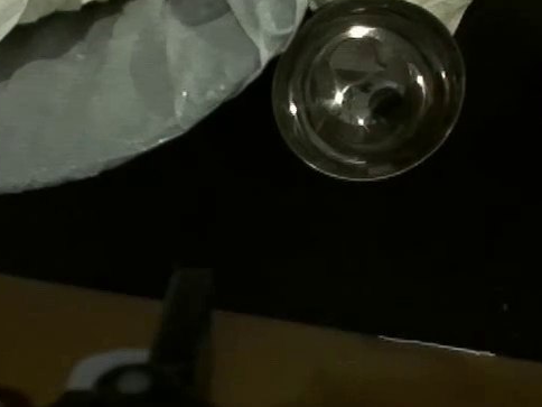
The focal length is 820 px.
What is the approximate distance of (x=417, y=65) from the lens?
1.725 feet

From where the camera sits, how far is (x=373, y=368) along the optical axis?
66.7cm

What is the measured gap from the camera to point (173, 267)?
2.091ft

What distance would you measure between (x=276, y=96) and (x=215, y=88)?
0.24 metres

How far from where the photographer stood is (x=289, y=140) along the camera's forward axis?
0.53 metres

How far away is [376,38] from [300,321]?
0.25 meters

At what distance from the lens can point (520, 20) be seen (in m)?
0.56

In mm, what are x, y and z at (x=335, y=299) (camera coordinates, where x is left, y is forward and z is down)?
(-52, 661, 78)

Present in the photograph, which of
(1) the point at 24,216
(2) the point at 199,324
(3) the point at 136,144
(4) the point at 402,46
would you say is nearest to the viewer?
(2) the point at 199,324

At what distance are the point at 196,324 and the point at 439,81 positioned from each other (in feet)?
1.37

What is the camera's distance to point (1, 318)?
2.043 ft

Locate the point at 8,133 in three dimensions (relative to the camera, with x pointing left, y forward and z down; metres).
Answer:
(0.099, 0.312, -0.026)

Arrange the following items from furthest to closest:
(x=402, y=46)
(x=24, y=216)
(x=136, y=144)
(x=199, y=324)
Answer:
(x=24, y=216)
(x=402, y=46)
(x=136, y=144)
(x=199, y=324)

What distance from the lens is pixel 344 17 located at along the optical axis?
0.51m

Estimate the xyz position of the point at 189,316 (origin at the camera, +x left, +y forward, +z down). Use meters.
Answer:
(0.014, 0.137, 0.019)

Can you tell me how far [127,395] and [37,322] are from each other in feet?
1.79

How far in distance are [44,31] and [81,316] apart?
333mm

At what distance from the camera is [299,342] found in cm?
66.6

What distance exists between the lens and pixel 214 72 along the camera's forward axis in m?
0.29

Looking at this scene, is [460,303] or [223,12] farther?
[460,303]

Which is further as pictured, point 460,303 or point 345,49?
point 460,303

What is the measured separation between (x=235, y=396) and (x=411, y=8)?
309 mm
